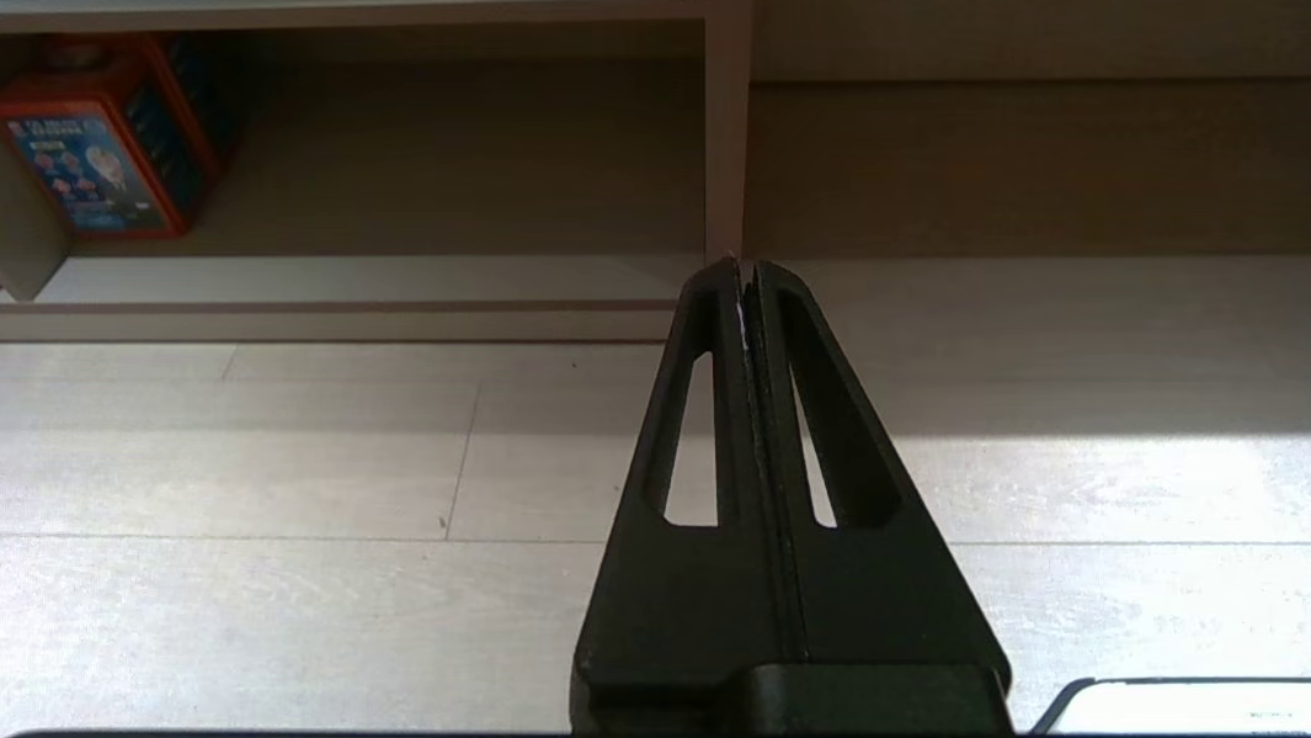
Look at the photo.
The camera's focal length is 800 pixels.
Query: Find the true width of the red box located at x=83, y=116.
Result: about 16.6 cm
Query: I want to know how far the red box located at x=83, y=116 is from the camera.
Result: about 84.6 cm
